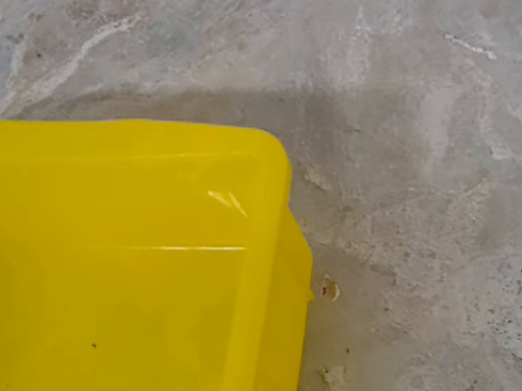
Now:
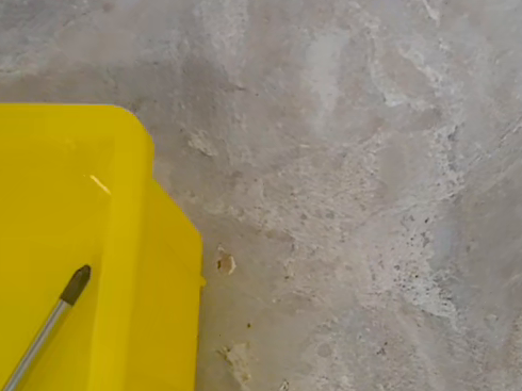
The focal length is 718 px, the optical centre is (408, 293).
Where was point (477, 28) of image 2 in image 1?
out of view
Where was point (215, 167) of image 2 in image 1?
[328, 200]
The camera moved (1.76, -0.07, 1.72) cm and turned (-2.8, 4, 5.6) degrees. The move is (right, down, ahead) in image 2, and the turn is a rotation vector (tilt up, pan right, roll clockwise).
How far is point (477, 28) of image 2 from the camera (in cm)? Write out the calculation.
In image 1: out of view, so can't triangulate
Depth by eye ≈ 29.7 cm
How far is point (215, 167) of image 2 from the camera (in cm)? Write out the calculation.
In image 1: (328, 200)
Lens distortion: small, but non-square pixels can throw off triangulation
Depth by eye ≈ 29.2 cm
